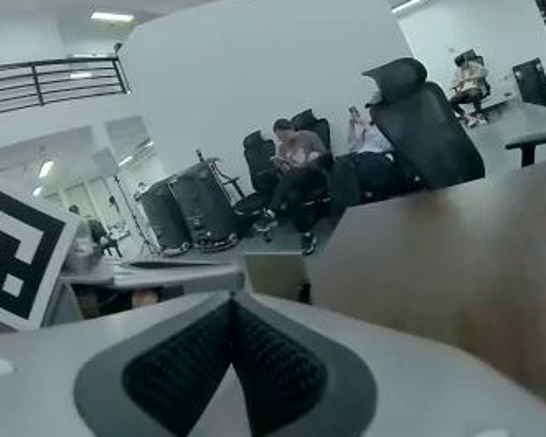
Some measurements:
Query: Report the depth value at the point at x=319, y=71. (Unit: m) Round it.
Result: approximately 2.14 meters
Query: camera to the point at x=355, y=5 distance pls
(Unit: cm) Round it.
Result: approximately 174 centimeters
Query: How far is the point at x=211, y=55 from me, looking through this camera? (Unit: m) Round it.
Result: approximately 2.48 meters
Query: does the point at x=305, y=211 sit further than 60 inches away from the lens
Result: yes
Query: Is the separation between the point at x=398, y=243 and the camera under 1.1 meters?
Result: yes
